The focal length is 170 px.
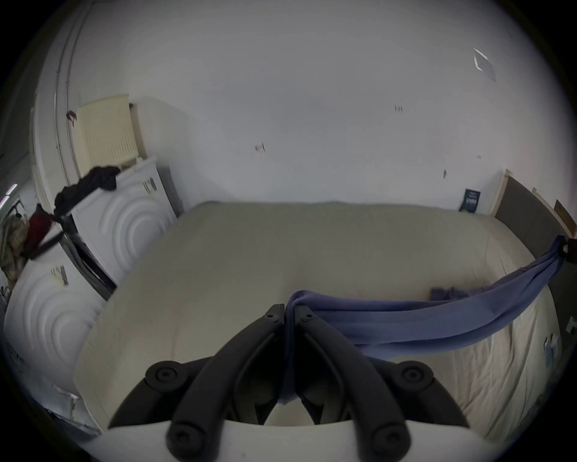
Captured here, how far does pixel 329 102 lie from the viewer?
0.565 meters

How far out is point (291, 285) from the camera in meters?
0.416

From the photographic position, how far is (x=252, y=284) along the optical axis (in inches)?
16.72

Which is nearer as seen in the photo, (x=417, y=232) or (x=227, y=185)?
(x=417, y=232)

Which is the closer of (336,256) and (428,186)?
(336,256)

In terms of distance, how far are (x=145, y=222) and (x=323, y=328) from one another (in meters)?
0.985

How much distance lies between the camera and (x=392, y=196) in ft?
2.494

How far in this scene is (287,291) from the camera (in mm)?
401

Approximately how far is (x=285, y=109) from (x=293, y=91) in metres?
0.087

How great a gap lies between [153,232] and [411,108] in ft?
4.659

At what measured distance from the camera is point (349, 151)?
681mm

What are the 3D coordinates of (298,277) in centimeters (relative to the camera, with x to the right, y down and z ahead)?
(2.5, 11.9, 43.6)

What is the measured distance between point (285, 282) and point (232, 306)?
0.484ft

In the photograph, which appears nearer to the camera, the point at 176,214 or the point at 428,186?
the point at 428,186

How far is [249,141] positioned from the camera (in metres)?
0.719

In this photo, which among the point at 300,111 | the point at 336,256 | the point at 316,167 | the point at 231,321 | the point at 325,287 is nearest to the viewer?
the point at 231,321

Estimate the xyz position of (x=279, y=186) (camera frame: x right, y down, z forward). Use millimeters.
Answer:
(-48, -226, 840)

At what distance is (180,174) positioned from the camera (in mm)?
871

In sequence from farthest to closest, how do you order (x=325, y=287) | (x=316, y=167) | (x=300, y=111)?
1. (x=316, y=167)
2. (x=300, y=111)
3. (x=325, y=287)

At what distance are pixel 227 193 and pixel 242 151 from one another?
0.866 ft

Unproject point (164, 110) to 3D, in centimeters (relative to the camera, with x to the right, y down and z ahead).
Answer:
(-69.6, -68.0, 62.7)

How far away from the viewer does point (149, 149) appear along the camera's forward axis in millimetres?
774

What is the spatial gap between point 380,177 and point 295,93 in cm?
54.7
